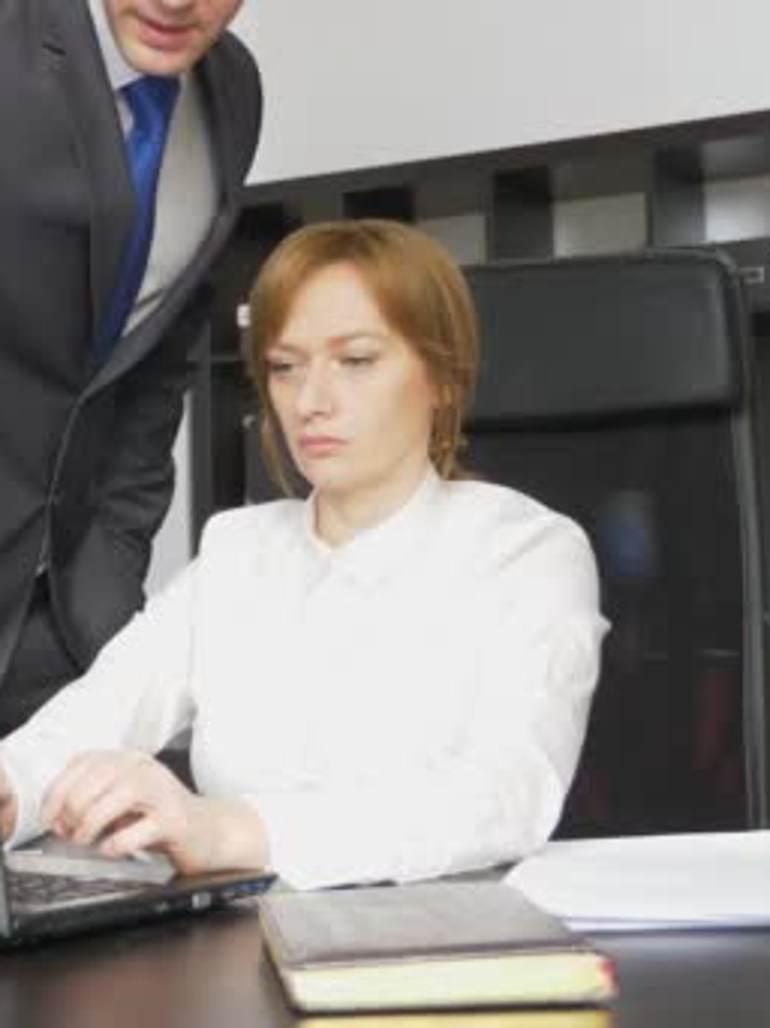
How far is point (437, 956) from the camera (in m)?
0.690
